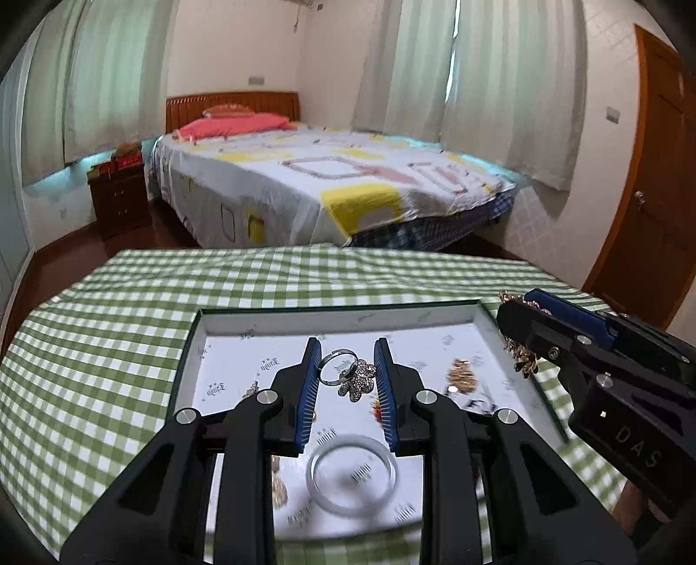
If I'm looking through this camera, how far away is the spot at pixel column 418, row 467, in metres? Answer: 0.170 metres.
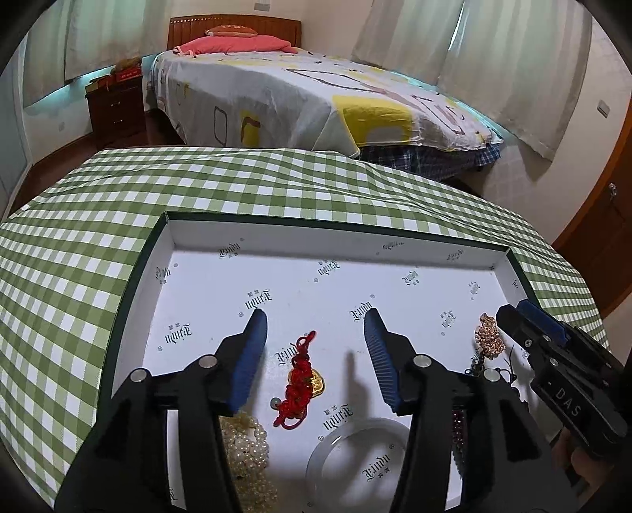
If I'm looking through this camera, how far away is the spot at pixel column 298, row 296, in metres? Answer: 0.165 metres.
